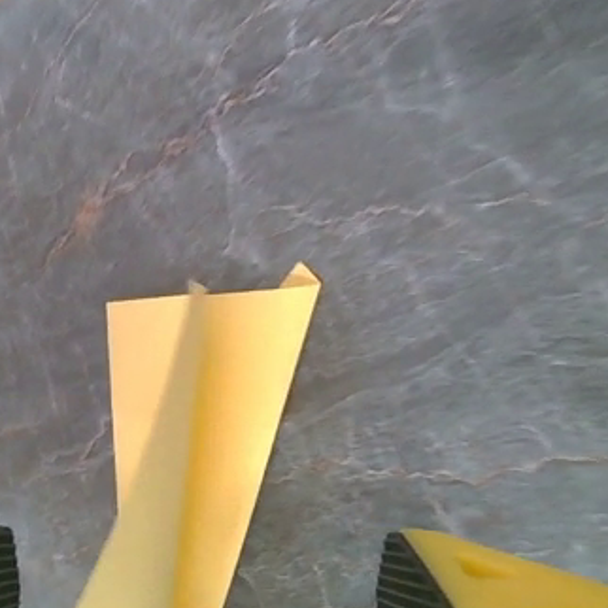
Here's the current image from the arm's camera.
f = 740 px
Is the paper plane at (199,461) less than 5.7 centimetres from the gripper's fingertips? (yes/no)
no
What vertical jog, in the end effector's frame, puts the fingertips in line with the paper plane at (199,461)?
7.9 centimetres down
